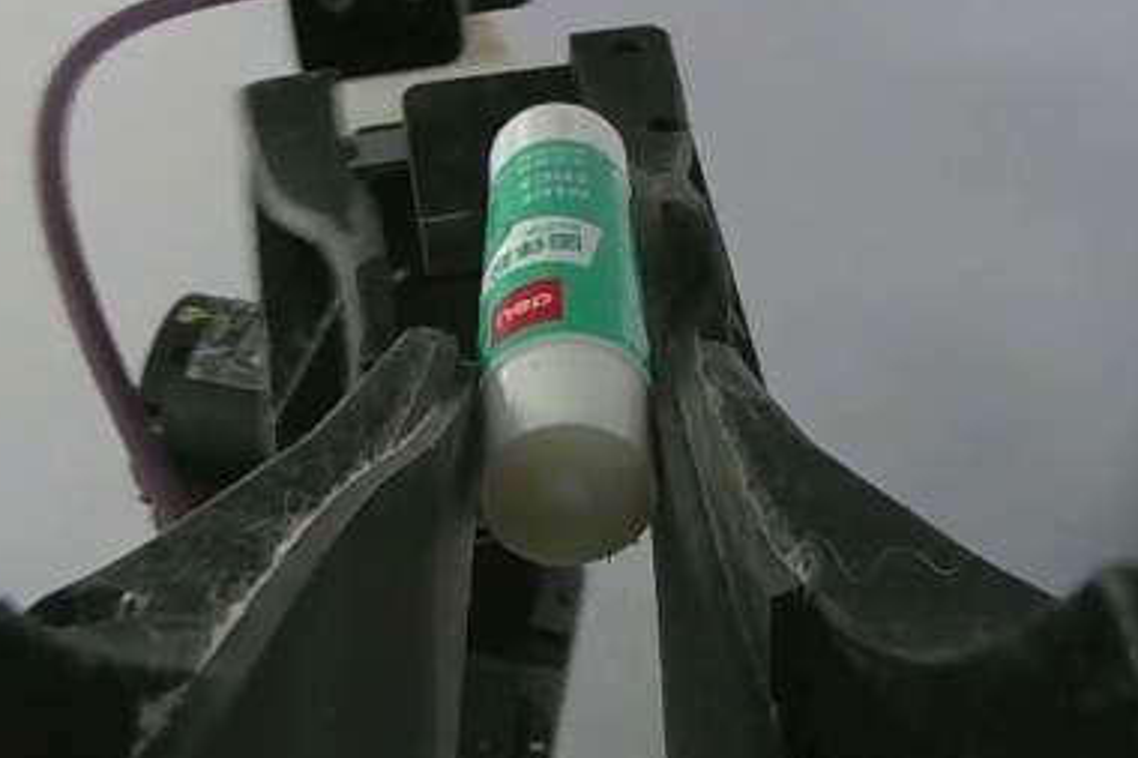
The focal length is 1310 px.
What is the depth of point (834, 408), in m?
0.702
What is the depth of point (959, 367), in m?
0.690
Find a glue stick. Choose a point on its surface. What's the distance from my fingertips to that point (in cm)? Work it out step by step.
Where the fingertips would meet: pixel (562, 361), depth ≈ 14.9 cm
Glue stick: pixel (558, 337), depth ≈ 13.2 cm
Forward = object depth - fingertip depth = 13.2 - 14.9 = -1.7 cm
Right of the fingertips ≈ 0.0 cm
Down from the fingertips ≈ -0.5 cm
Total distance = sqrt(forward^2 + right^2 + down^2) = sqrt((-1.7)^2 + 0.0^2 + (-0.5)^2) = 1.8 cm
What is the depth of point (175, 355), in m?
0.338
